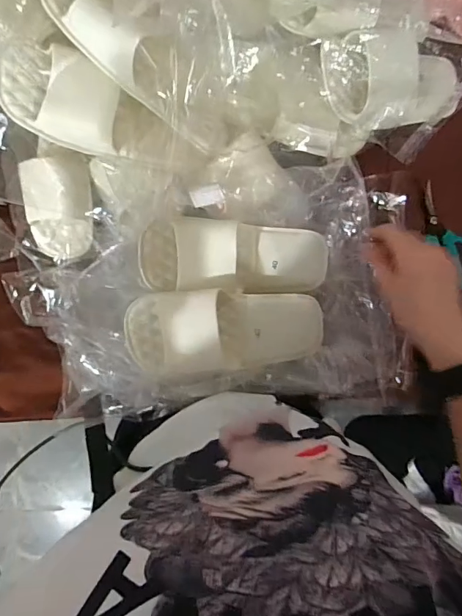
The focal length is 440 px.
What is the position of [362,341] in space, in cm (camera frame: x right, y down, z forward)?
(16.8, 4.3, 56.5)

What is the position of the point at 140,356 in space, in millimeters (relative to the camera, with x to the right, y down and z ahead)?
(-110, 59, 526)

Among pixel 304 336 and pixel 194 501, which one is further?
pixel 304 336

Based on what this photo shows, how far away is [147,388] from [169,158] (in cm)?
26.5

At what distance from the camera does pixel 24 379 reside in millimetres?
586

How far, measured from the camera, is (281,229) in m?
0.558

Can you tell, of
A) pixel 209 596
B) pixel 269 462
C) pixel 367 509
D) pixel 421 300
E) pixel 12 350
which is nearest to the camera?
pixel 209 596

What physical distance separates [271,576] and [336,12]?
0.537 meters

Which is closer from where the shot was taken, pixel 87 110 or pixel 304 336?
pixel 87 110

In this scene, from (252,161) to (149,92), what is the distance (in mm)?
146

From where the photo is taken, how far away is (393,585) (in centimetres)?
22.4

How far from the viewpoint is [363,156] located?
23.66 inches

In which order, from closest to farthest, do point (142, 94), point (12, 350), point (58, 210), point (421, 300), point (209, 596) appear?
1. point (209, 596)
2. point (421, 300)
3. point (142, 94)
4. point (58, 210)
5. point (12, 350)

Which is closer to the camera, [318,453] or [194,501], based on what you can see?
[194,501]

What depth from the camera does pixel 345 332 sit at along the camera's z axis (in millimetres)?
573

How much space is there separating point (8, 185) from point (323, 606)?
57.8 cm

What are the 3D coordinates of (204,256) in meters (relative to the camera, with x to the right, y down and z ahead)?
(-0.031, -0.060, 0.511)

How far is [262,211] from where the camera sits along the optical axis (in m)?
0.545

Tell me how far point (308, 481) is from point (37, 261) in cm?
46.0

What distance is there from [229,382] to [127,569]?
27.2 centimetres

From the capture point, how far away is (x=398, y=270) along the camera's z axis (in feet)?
1.419

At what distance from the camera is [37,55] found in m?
0.471

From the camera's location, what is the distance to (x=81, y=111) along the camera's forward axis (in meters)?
0.465
